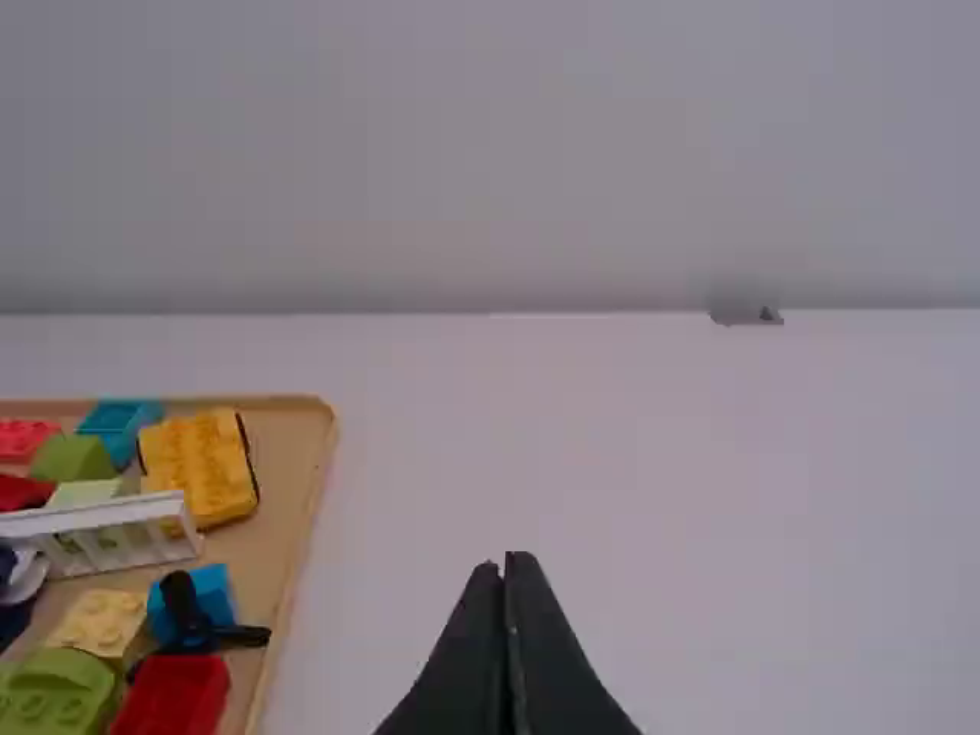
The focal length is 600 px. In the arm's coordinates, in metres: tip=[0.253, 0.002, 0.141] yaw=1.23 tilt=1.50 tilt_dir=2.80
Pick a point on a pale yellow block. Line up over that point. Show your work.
Pale yellow block: at (103, 622)
Where the gripper would land: below the image
Offset right in the image ≈ -0.181 m
Offset up in the image ≈ 0.111 m
Image right, in the arm's axes = (cos(yaw), sin(yaw)) = (cos(1.23), sin(1.23)) = (0.334, 0.942)
Image up, in the arm's axes = (-sin(yaw), cos(yaw)) = (-0.942, 0.334)
Move = offset right × image right + offset up × image up = -0.181 × (0.334, 0.942) + 0.111 × (-0.942, 0.334) = (-0.165, -0.133) m
New position = tip + move = (0.253, 0.002) + (-0.165, -0.133) = (0.088, -0.131) m
Length of the move = √((-0.165)² + (-0.133)²) = 0.212 m
Lined up before the move (within 0.02 m)? 0.212 ≥ 0.02, so no
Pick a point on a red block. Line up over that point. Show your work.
Red block: at (178, 694)
Where the gripper would land: below the image
Offset right in the image ≈ -0.131 m
Offset up in the image ≈ 0.076 m
Image right, in the arm's axes = (cos(yaw), sin(yaw)) = (cos(1.23), sin(1.23)) = (0.334, 0.942)
Image up, in the arm's axes = (-sin(yaw), cos(yaw)) = (-0.942, 0.334)
Move = offset right × image right + offset up × image up = -0.131 × (0.334, 0.942) + 0.076 × (-0.942, 0.334) = (-0.115, -0.098) m
New position = tip + move = (0.253, 0.002) + (-0.115, -0.098) = (0.138, -0.096) m
Length of the move = √((-0.115)² + (-0.098)²) = 0.151 m
Lined up before the move (within 0.02 m)? 0.151 ≥ 0.02, so no
